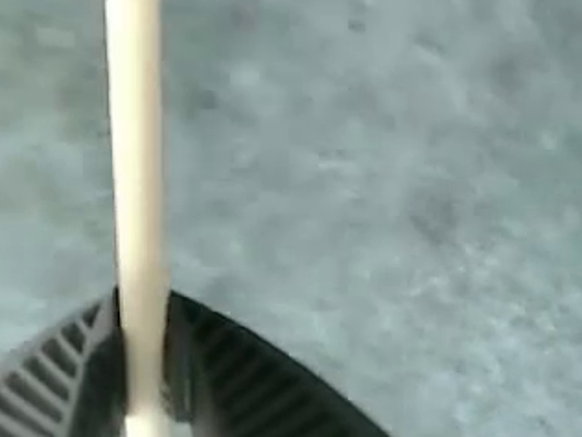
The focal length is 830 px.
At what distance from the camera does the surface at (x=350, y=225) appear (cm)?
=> 17.1 centimetres
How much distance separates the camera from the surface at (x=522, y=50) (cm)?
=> 16.3 centimetres
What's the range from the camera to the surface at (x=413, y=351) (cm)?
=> 17.8 centimetres
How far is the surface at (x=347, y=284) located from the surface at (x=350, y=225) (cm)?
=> 1.3 centimetres
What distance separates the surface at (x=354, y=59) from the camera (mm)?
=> 162 millimetres
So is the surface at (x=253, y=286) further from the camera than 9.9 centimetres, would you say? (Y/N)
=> Y
